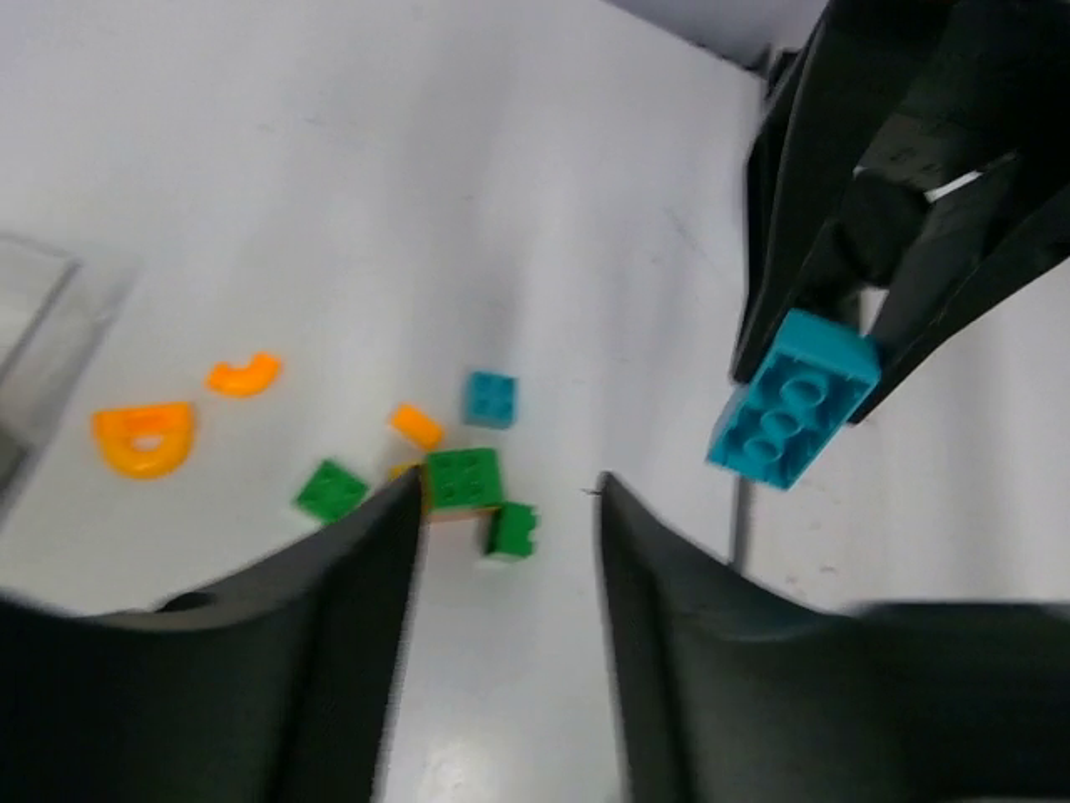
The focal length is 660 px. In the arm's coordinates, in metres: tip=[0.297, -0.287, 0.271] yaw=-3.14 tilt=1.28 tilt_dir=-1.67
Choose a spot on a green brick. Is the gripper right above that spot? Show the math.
Green brick: at (331, 492)
Where the gripper would land: (382, 593)
Error right in the image ≈ -0.036 m
Error up in the image ≈ 0.051 m
Image right, in the arm's axes = (cos(yaw), sin(yaw)) = (cos(-3.14), sin(-3.14)) = (-1.000, -0.002)
Image up, in the arm's axes = (-sin(yaw), cos(yaw)) = (0.002, -1.000)
Move = error right × image right + error up × image up = -0.036 × (-1.000, -0.002) + 0.051 × (0.002, -1.000) = (0.036, -0.051) m
Goal = tip + move = (0.297, -0.287) + (0.036, -0.051) = (0.333, -0.338) m
Distance to move = √(0.036² + (-0.051)²) = 0.062 m
Lined up (within 0.02 m)? 0.062 ≥ 0.02, so no
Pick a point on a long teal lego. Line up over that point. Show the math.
Long teal lego: at (820, 372)
Where the gripper would land: (382, 593)
Error right in the image ≈ 0.098 m
Error up in the image ≈ 0.045 m
Image right, in the arm's axes = (cos(yaw), sin(yaw)) = (cos(-3.14), sin(-3.14)) = (-1.000, -0.002)
Image up, in the arm's axes = (-sin(yaw), cos(yaw)) = (0.002, -1.000)
Move = error right × image right + error up × image up = 0.098 × (-1.000, -0.002) + 0.045 × (0.002, -1.000) = (-0.098, -0.045) m
Goal = tip + move = (0.297, -0.287) + (-0.098, -0.045) = (0.199, -0.332) m
Distance to move = √((-0.098)² + (-0.045)²) = 0.108 m
Lined up before the move (within 0.02 m)? 0.108 ≥ 0.02, so no
